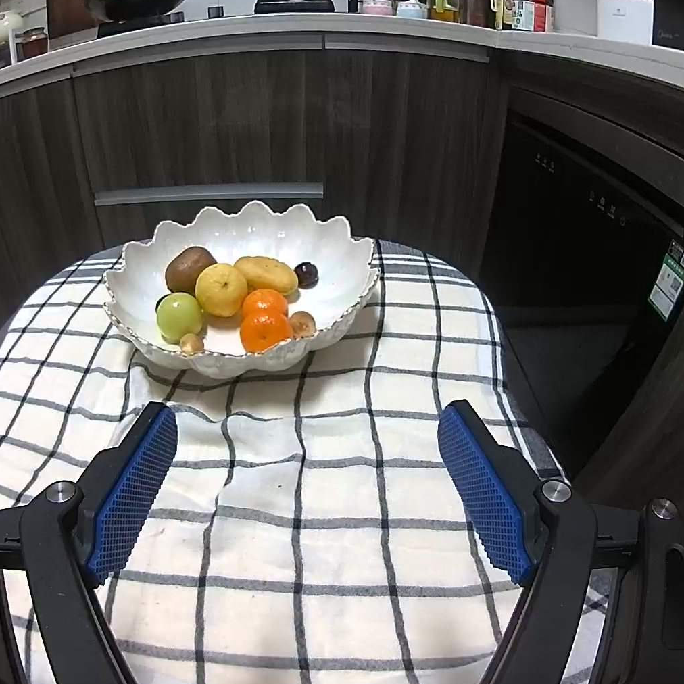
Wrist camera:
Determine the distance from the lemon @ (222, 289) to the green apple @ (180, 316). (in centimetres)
About 4.9 cm.
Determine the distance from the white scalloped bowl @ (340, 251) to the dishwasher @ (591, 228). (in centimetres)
About 38.5 cm.
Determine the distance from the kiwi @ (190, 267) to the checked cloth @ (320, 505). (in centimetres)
About 28.7 cm.
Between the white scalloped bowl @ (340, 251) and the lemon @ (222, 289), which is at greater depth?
The white scalloped bowl.
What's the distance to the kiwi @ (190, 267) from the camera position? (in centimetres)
About 44.7 cm.
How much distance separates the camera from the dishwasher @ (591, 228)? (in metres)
About 0.506 m.
